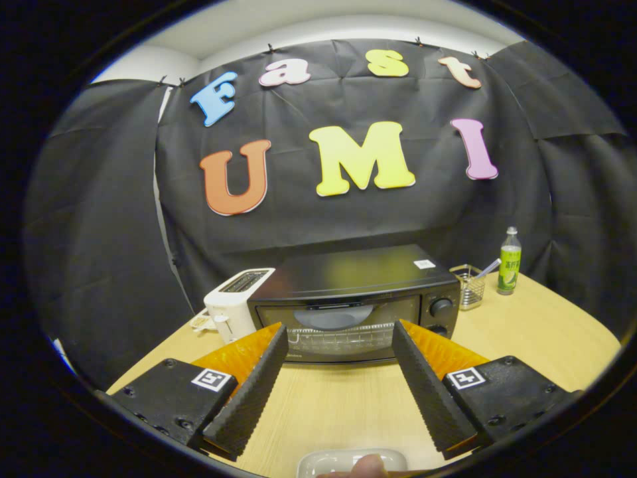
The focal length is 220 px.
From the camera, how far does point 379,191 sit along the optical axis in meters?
0.714

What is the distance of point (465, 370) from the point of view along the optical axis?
0.058 metres

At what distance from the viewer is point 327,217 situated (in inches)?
29.14

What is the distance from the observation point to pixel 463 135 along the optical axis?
62.7 centimetres

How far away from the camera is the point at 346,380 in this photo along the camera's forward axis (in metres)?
0.292

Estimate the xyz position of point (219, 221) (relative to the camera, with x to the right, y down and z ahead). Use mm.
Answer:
(-394, -82, 797)

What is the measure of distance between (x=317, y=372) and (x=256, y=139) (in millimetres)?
912

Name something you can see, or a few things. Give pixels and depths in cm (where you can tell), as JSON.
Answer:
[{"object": "green-labelled bottle", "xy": [509, 263], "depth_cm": 38.5}, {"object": "black toaster oven", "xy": [353, 302], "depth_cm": 28.2}, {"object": "white slot toaster", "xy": [235, 305], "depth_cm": 37.3}, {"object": "small white dish", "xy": [335, 461]}, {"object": "wooden table", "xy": [527, 332]}, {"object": "wire basket", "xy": [470, 285]}]

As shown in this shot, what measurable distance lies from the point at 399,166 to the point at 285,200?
1.415 feet

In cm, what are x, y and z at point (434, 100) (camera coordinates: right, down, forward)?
(47.1, -69.5, 64.3)

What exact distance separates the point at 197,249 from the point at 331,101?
0.900m

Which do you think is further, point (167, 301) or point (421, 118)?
point (167, 301)

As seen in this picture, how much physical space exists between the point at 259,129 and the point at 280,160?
0.213 m

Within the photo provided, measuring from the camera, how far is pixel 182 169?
81.0 centimetres

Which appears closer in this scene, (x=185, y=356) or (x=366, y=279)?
(x=366, y=279)

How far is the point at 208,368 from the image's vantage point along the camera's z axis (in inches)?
2.78

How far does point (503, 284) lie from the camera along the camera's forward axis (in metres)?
0.404

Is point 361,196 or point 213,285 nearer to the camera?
point 361,196
